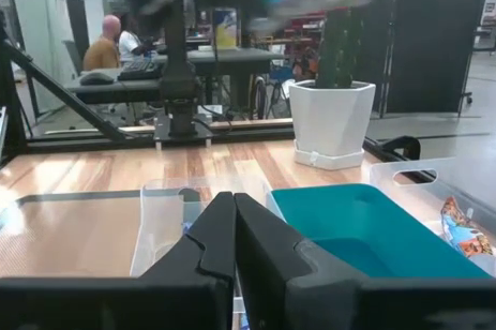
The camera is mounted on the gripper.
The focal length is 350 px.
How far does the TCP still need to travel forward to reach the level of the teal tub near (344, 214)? Close to 256 mm.
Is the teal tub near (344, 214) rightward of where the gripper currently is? yes
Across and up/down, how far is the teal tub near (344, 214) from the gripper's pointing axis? It's 160 mm right and 163 mm down in the gripper's frame.
